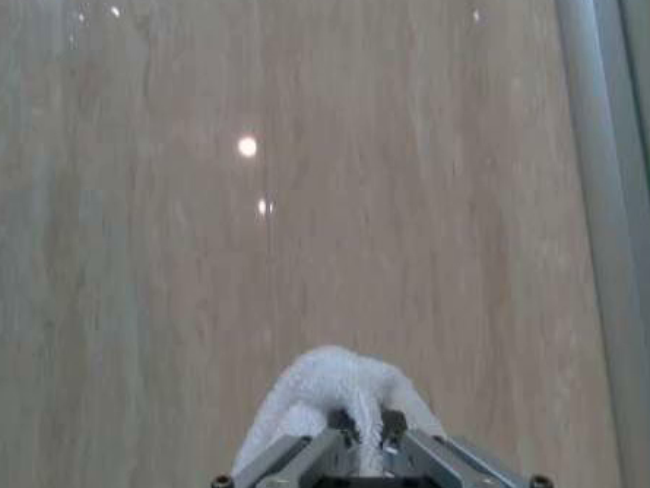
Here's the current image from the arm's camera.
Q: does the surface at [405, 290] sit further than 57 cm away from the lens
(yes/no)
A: No.
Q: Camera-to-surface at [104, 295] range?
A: 33.2 cm.
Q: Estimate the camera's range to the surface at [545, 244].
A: 35.1 cm.
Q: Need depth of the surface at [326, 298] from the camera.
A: 33.8 cm.
